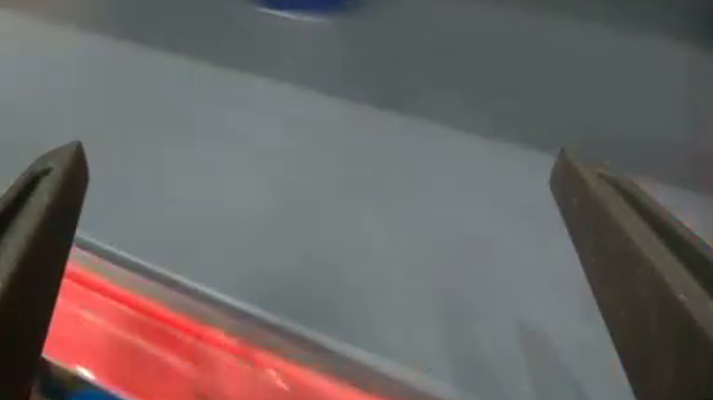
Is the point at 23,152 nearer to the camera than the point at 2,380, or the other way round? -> the point at 2,380
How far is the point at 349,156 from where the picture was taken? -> around 26.8 cm
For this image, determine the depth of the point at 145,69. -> around 30.4 cm
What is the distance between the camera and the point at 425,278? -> around 22.3 cm
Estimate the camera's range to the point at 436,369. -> around 19.7 cm
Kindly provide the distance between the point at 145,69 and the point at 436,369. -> around 21.1 cm
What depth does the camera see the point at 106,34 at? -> around 33.0 cm
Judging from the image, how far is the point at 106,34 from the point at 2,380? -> around 29.3 cm
